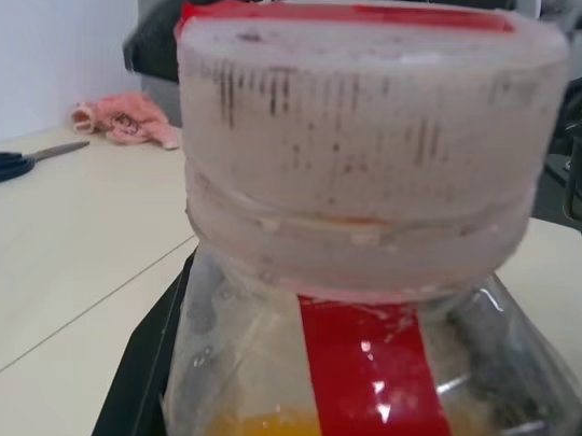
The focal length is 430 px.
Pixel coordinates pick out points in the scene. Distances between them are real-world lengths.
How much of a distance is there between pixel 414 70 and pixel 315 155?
0.063 ft

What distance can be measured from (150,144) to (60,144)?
13.5 cm

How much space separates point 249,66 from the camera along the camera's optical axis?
0.208 ft

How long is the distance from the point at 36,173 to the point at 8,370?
0.35 m

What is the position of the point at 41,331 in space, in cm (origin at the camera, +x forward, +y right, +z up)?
(31.0, -18.5, -8.4)

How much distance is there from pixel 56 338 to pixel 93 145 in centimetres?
42.7

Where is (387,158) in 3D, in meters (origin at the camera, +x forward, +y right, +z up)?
(0.066, 0.015, 0.009)

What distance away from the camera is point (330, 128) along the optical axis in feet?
0.20

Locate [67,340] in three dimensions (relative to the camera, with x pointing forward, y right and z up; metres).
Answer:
(0.305, -0.163, -0.090)

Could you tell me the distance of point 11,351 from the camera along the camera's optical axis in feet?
0.95

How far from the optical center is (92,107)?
0.68 metres

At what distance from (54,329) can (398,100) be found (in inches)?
13.10

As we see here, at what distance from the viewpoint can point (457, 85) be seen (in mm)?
64

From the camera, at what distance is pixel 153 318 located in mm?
72

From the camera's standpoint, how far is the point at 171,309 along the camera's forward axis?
0.07 meters

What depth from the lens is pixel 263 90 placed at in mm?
63

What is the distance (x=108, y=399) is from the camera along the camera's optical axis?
0.200ft
